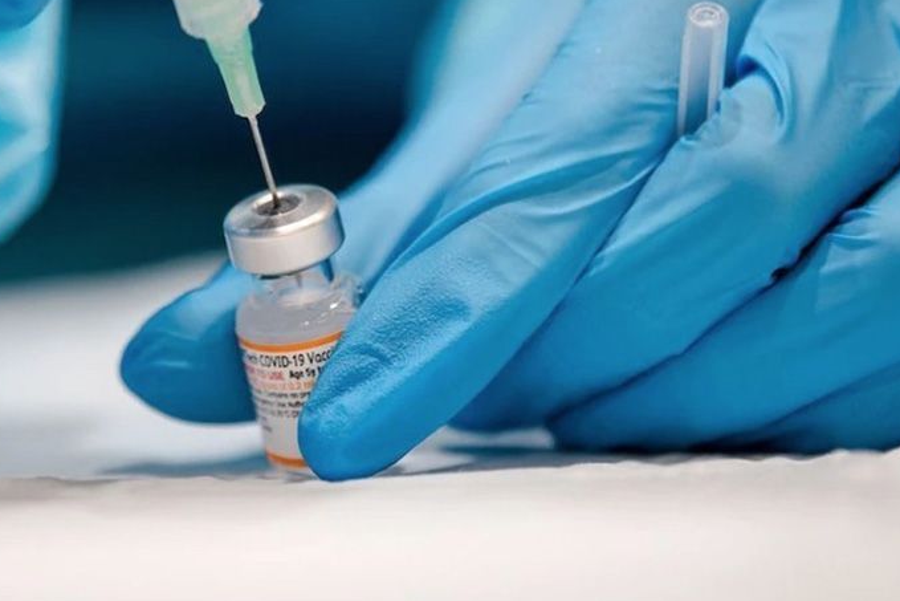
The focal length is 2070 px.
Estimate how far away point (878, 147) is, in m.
0.257
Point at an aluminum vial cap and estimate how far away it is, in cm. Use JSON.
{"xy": [282, 230], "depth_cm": 24.5}
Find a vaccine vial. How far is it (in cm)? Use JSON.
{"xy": [288, 304], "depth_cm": 25.7}
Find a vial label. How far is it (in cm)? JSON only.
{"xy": [284, 390], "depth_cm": 25.2}
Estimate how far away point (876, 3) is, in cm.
27.4
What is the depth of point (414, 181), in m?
0.294
